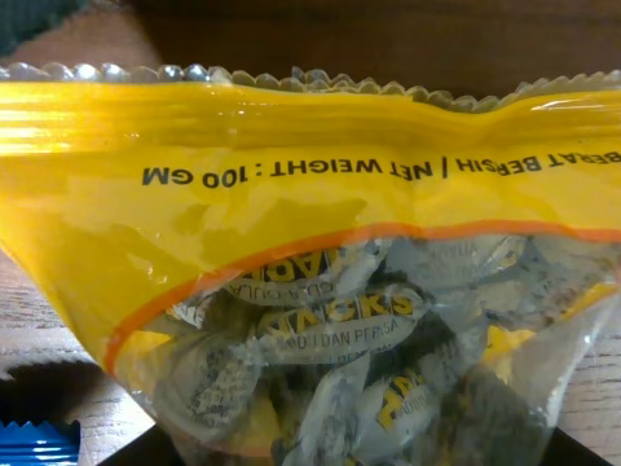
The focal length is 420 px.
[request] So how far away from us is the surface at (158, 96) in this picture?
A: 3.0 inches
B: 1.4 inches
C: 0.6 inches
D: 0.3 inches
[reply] A
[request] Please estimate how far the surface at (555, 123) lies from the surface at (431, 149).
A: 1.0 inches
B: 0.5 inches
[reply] A
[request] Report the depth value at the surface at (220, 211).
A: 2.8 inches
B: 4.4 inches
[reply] A
